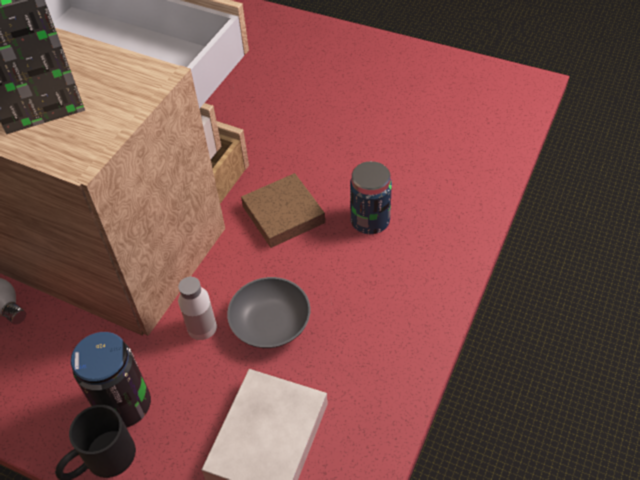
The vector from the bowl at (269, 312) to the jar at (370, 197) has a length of 9 inches.
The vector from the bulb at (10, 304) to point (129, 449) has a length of 12 inches.
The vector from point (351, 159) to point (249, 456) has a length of 23 inches.
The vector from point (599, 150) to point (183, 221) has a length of 57 inches.
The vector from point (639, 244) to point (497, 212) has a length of 34 inches.
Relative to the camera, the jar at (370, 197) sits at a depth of 47 inches.
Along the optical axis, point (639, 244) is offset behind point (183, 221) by 33 inches.
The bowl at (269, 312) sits 47 inches from the camera.
